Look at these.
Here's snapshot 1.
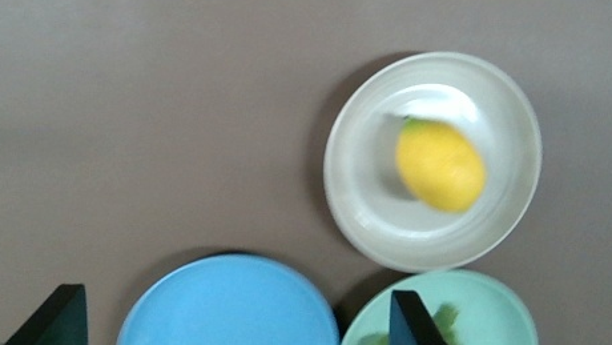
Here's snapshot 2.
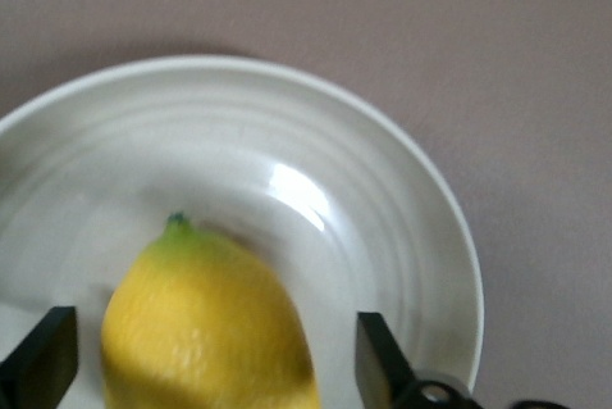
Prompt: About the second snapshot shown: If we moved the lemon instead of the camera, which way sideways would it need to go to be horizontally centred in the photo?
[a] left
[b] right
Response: b

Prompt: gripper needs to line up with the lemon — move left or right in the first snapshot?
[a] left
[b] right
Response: b

